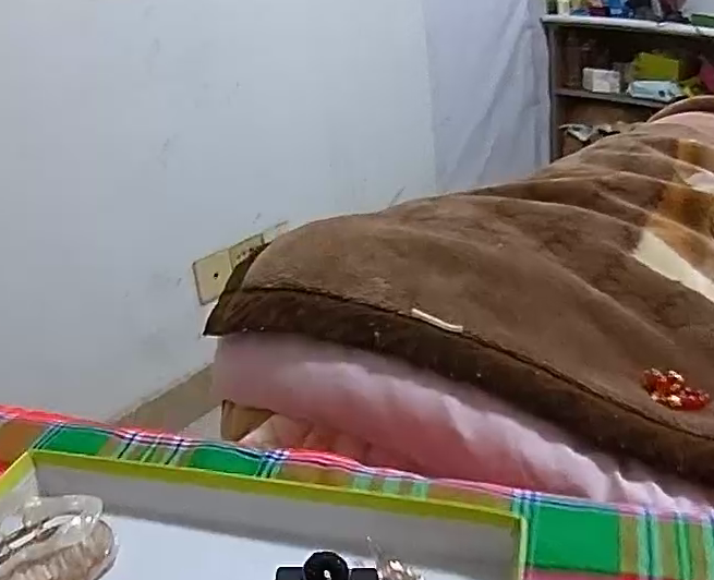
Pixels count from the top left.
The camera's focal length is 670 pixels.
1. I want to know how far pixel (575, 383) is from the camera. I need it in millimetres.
435 millimetres
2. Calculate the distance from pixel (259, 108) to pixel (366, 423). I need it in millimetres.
974 millimetres
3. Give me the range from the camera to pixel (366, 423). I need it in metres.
0.466 metres
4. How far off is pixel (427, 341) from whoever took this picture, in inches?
18.1 inches
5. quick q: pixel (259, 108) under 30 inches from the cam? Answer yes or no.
no
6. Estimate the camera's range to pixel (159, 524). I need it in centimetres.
32.6 centimetres
